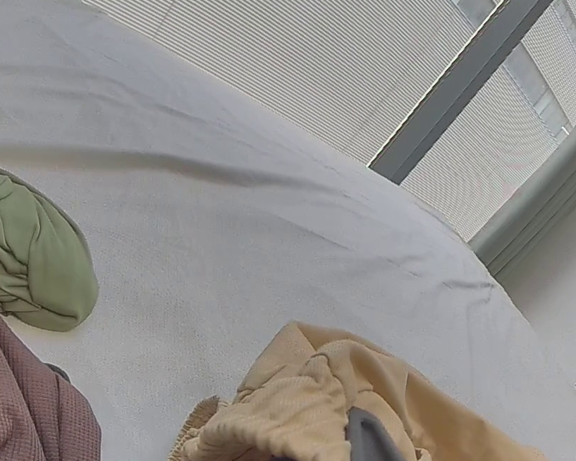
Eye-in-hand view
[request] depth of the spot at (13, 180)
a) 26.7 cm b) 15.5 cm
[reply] a
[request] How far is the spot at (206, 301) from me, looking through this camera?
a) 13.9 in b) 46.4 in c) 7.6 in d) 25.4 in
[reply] a
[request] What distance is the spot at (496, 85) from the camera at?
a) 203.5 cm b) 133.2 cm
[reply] b
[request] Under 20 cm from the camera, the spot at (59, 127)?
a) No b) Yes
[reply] a
